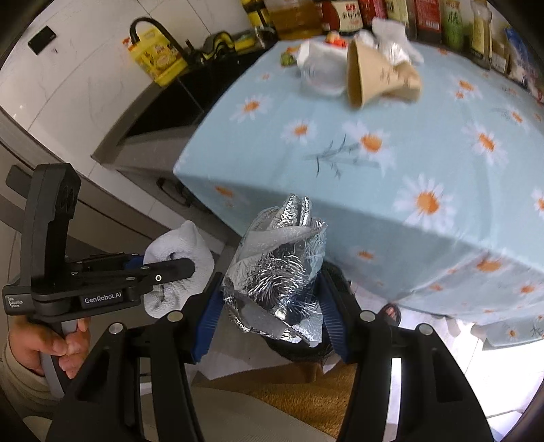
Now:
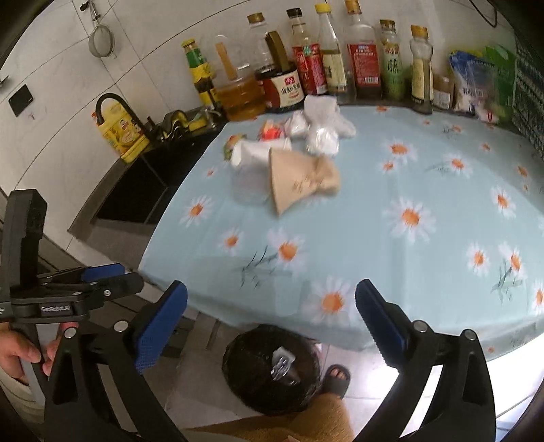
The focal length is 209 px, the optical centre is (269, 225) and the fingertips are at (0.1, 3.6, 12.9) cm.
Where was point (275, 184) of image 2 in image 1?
[360, 68]
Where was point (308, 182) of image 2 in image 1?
[396, 75]
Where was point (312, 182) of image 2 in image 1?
[400, 76]
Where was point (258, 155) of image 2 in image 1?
[330, 51]
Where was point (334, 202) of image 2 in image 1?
[413, 108]
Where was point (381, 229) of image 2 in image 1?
[462, 144]
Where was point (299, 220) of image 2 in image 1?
[379, 117]
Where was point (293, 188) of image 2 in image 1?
[380, 77]
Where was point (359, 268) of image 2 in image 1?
[448, 174]
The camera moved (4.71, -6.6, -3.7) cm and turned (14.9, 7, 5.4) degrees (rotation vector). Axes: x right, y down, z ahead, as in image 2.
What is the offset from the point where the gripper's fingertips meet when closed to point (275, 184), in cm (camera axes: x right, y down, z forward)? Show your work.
Same point in image 1: (360, 68)
Lens distortion: too large to triangulate
Depth ≈ 21.5 cm
Right of the camera = (x − centre x) × depth / focal length = (275 − 269) × 21.5 / 209 = 0.6 cm
Down from the camera = (y − centre y) × depth / focal length = (184 − 225) × 21.5 / 209 = -4.2 cm
From the fingertips = (right, down, depth) − fingertips = (0.6, -4.2, 21.5) − (0.1, 3.6, 12.9) = (0.5, -7.8, 8.6) cm
Would the fingertips close on that exact spot? no
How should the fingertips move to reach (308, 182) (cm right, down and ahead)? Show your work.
Same point in image 1: (396, 75)
Lens distortion: too large to triangulate
Depth ≈ 21.3 cm
Right of the camera ≈ 4.1 cm
Down from the camera ≈ -4.5 cm
From the fingertips = (right, down, depth) − fingertips = (4.1, -4.5, 21.3) − (0.1, 3.6, 12.9) = (4.0, -8.1, 8.4) cm
Would the fingertips close on that exact spot? no
